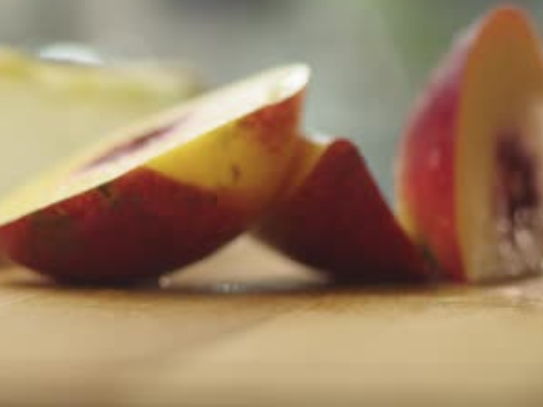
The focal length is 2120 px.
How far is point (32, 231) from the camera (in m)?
0.42
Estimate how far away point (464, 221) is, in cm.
44.0
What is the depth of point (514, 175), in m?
0.47
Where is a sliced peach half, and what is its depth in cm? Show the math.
Pixel: (157, 186)
Edge pixels: (10, 256), (300, 113)
Span in the image = √((300 - 10)² + (256 - 113)²) = 323 px
Physical span ≈ 6.3 cm
Depth = focal length × physical span / span in the image = 2120 × 6.3 / 323 = 41.3 cm
